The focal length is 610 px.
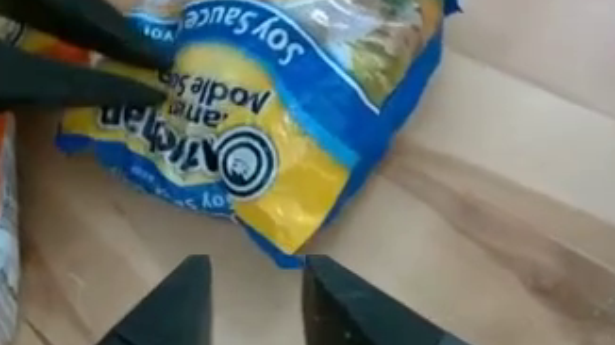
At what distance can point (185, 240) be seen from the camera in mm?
223

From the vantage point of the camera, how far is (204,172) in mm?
199

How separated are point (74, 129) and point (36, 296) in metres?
0.067

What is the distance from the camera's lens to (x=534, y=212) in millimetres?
200

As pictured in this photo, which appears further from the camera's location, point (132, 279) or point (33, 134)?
point (33, 134)

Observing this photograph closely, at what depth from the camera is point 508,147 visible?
21.2 cm

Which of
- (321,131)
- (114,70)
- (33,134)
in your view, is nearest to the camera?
(321,131)

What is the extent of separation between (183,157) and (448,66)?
0.101 metres

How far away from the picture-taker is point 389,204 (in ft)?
0.697

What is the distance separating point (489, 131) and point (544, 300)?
59 mm

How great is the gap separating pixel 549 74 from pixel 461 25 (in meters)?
0.037

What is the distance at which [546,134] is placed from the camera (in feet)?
0.695

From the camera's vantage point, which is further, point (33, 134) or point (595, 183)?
point (33, 134)

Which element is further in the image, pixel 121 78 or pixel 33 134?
pixel 33 134

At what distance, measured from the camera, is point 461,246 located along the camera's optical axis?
0.200 metres

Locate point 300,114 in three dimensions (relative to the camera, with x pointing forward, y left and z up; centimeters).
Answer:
(19.4, 0.3, 1.8)

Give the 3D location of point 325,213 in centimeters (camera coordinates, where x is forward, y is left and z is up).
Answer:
(19.6, -0.5, -1.3)

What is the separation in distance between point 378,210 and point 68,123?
0.120 meters

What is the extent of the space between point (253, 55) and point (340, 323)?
13.2 cm

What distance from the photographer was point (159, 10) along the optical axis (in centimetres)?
23.3

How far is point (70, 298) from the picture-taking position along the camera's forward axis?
8.73 inches

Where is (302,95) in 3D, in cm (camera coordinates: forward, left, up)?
(19.4, 0.2, 2.4)

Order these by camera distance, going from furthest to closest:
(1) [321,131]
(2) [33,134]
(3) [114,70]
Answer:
1. (2) [33,134]
2. (3) [114,70]
3. (1) [321,131]
